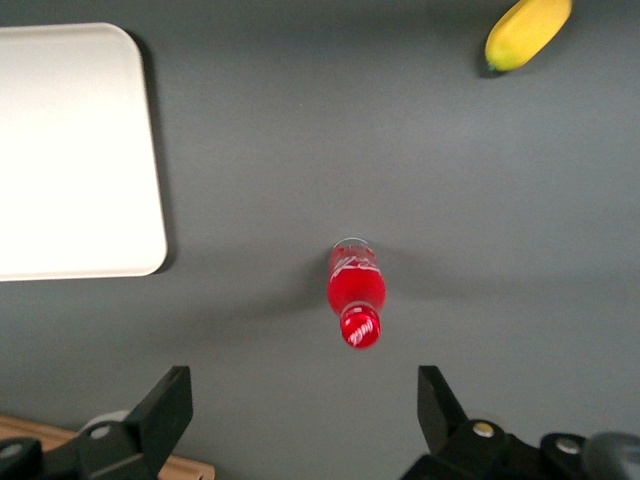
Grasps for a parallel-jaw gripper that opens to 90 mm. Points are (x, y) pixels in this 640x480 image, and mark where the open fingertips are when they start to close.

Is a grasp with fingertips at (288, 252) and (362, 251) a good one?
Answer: No

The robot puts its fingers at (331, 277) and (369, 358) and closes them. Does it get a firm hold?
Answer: Yes

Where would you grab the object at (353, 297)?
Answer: [[318, 310], [398, 309]]

